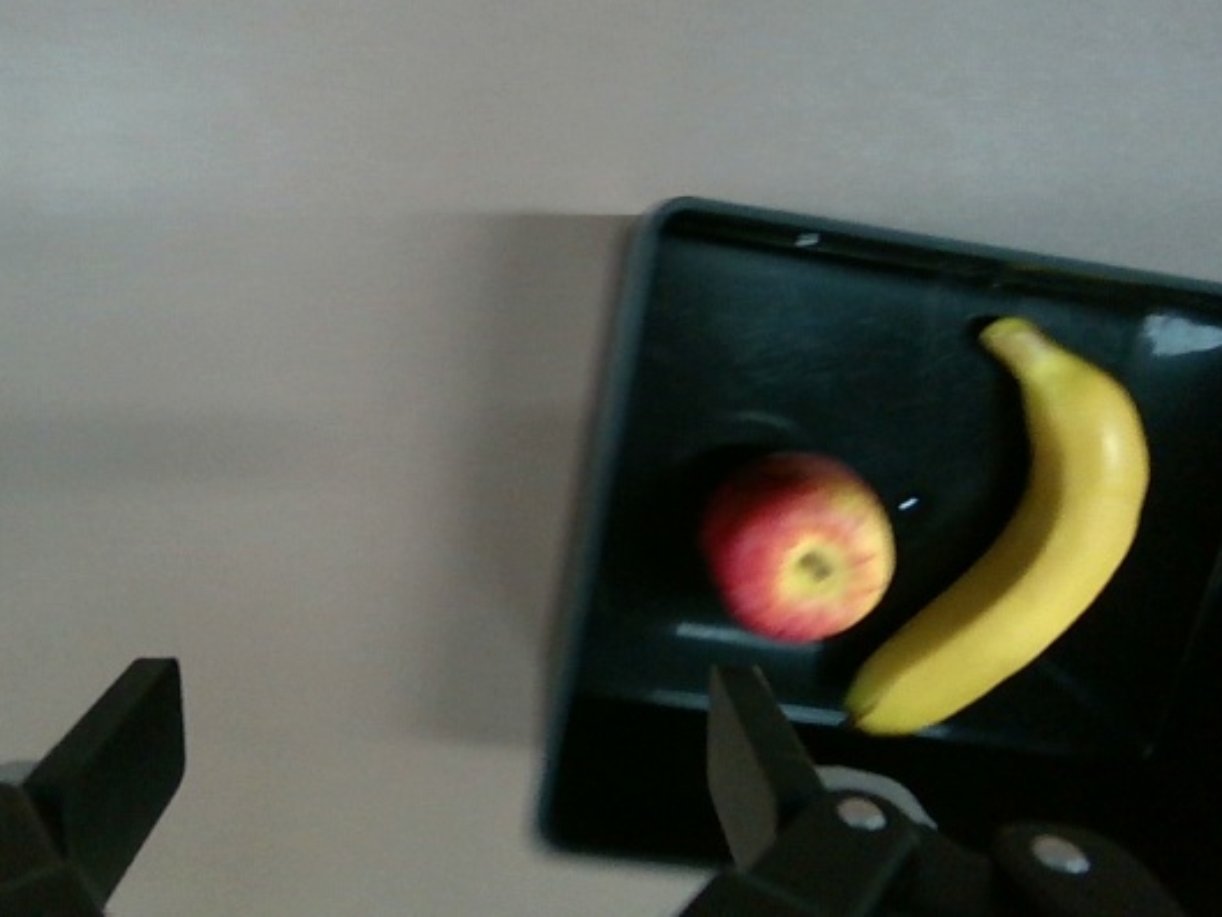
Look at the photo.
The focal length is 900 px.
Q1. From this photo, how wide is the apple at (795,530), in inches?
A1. about 2.7 inches

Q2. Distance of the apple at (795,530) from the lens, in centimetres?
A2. about 33.8 centimetres

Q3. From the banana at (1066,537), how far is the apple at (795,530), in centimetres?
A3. about 12.6 centimetres

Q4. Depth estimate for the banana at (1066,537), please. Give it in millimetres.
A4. about 368 millimetres

